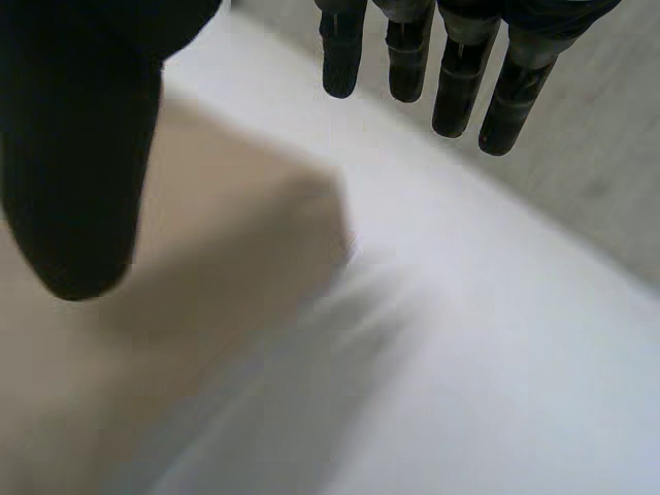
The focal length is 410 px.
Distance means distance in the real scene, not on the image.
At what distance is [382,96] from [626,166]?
376 mm

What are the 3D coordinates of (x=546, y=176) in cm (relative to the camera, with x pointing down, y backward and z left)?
(-9.9, -59.3, -32.3)

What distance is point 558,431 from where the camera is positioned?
0.743 feet

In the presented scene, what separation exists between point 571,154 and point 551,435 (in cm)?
47.1

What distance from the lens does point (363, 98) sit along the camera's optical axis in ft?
2.160

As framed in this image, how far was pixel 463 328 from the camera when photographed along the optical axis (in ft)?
0.868

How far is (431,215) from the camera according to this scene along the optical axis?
39.6 cm

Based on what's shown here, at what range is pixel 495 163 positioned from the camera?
2.066 ft

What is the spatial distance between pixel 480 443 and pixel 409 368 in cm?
4.9

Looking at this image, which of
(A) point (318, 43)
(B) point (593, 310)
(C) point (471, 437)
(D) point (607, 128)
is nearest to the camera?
(C) point (471, 437)

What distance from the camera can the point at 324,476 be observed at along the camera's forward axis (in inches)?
6.30

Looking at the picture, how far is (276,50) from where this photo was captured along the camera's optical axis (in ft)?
2.186

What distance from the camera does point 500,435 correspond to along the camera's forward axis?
0.207 meters

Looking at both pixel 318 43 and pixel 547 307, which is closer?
pixel 547 307

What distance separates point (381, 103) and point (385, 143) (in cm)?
16.5

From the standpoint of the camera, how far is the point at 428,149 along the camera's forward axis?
1.896 feet

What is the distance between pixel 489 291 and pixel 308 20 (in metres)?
0.676

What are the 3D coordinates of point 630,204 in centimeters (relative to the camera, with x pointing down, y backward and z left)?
(-5.3, -53.9, -40.8)

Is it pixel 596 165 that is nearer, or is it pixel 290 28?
pixel 596 165

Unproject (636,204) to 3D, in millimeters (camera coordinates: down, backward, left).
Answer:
(-52, -535, -413)

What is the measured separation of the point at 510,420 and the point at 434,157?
404 mm

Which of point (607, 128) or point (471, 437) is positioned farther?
point (607, 128)

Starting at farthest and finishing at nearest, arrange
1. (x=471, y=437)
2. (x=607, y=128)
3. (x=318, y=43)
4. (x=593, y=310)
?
(x=318, y=43)
(x=607, y=128)
(x=593, y=310)
(x=471, y=437)
